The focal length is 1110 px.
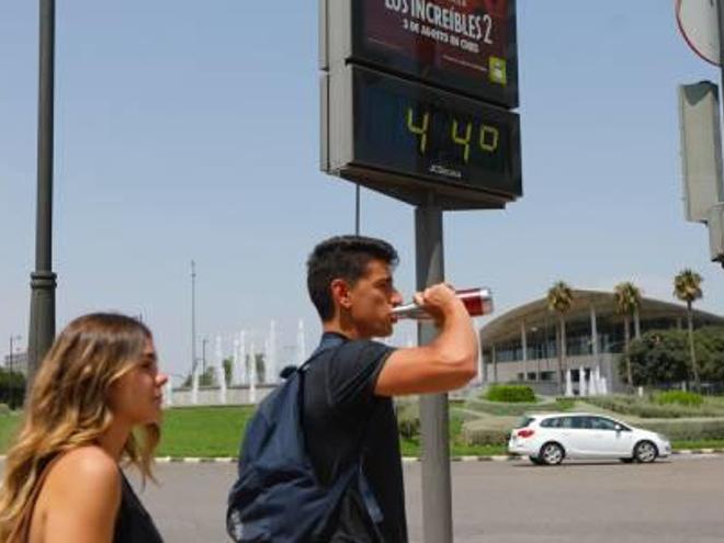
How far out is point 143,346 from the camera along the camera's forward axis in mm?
2497

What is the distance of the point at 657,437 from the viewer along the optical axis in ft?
90.6

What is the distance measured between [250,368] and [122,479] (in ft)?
228

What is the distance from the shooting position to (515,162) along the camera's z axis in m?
7.15

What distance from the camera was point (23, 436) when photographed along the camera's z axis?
243 centimetres

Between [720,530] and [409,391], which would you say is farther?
[720,530]

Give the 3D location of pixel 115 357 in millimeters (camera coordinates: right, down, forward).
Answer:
(-543, 189, 2443)

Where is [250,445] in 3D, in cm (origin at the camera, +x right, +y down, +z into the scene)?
(-31, 49, 310)

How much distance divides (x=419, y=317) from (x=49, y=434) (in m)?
1.13

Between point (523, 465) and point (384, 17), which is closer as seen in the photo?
point (384, 17)

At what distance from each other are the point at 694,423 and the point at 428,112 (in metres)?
33.6

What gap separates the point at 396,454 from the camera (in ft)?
9.94

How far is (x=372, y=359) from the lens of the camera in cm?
283

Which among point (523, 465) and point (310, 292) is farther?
point (523, 465)

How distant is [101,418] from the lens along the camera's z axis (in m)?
2.40

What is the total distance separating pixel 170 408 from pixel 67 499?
5901 centimetres

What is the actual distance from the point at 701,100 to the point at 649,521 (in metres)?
8.41

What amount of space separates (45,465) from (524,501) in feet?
48.5

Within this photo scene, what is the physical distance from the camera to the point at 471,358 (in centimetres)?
279

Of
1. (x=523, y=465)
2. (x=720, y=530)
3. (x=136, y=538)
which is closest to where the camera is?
(x=136, y=538)

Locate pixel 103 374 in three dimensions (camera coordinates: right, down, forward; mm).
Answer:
(-565, 226, 2427)

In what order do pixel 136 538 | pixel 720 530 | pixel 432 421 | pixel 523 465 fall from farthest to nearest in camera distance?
pixel 523 465 → pixel 720 530 → pixel 432 421 → pixel 136 538

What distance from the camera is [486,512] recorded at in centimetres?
1481
